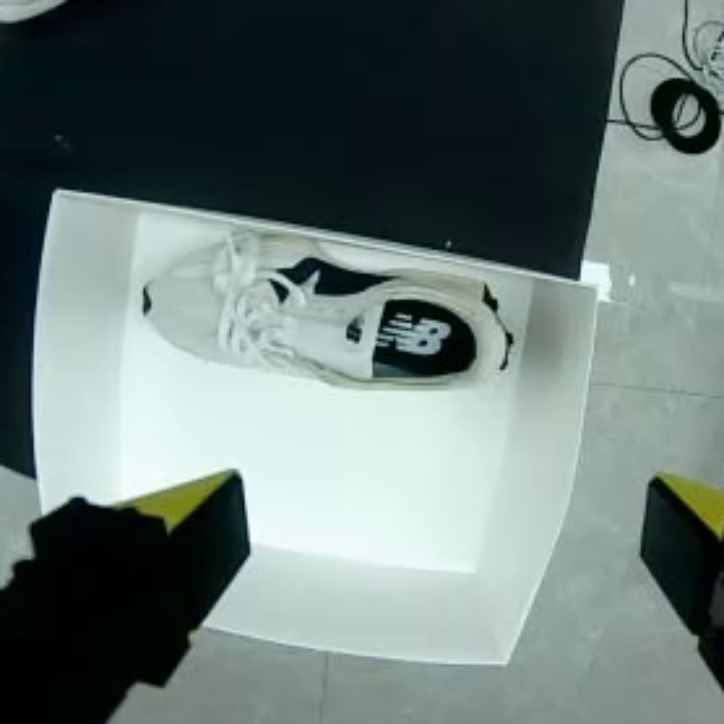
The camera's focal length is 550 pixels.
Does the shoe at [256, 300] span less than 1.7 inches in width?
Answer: nope
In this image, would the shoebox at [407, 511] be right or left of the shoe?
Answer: right
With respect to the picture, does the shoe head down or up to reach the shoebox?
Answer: down
